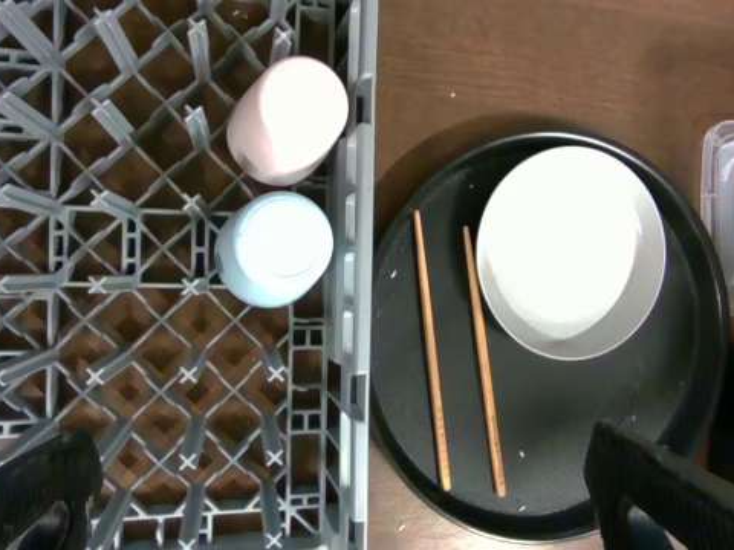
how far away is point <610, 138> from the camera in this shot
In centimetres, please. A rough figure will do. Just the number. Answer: 48
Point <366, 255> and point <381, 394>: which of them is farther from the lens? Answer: point <381, 394>
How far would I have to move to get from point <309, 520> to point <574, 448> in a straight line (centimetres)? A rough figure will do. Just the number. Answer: 25
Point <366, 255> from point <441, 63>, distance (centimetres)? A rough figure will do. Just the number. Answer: 22
